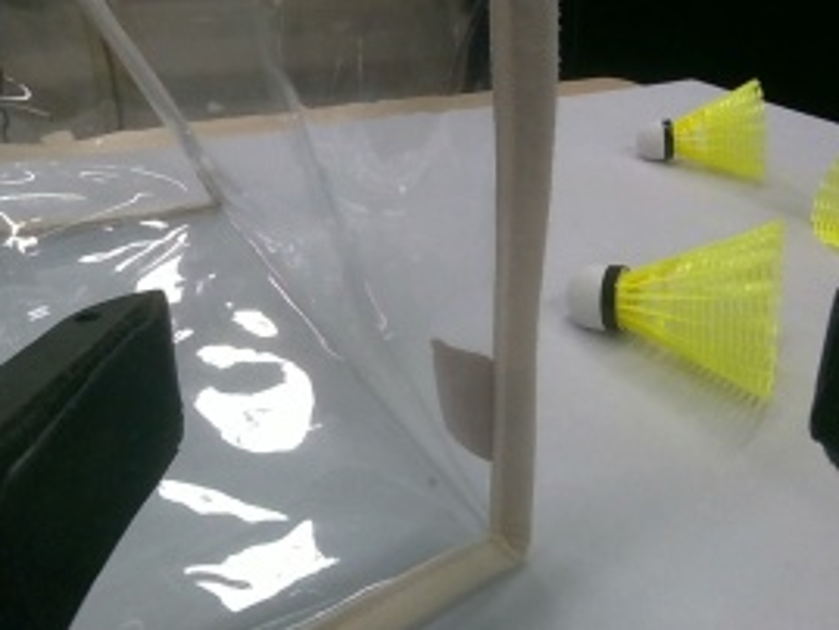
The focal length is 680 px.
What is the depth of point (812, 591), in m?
0.18
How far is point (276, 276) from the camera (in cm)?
30.1
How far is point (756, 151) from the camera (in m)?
0.44
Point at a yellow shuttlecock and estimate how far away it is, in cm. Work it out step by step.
Pixel: (697, 300)
Edges: (568, 301), (777, 310)
Span in pixels = √((777 − 568)² + (310 − 301)²) = 209 px
Actual span ≈ 7.7 cm
Distance = focal length × actual span / span in pixels = 680 × 7.7 / 209 = 25.1 cm
